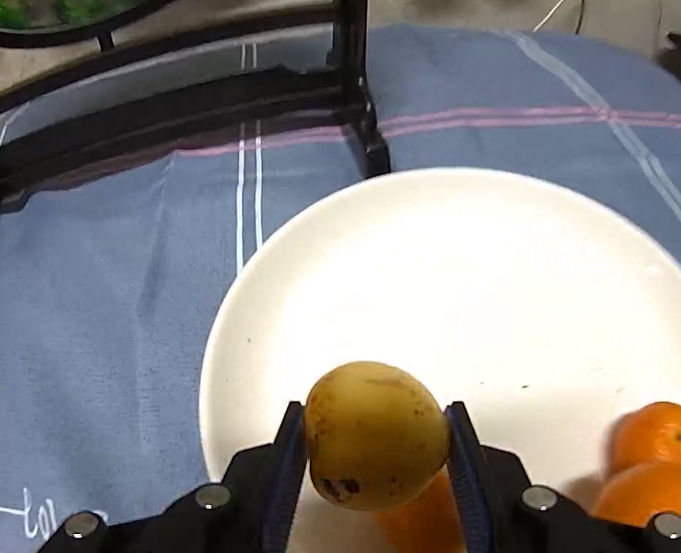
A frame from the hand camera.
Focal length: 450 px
Determine the distance from the speckled yellow fruit at <375, 434> to the spot at <365, 313>.
Answer:
127 millimetres.
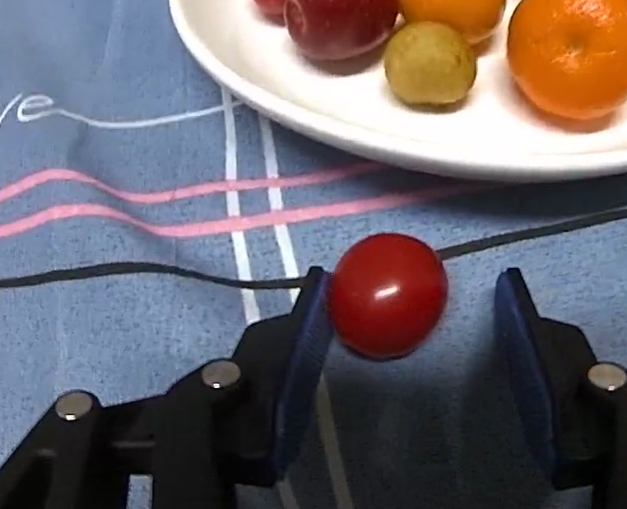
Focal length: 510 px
Determine the distance from the red cherry tomato at <386, 296> to the spot at <257, 396>.
Answer:
41 millimetres.
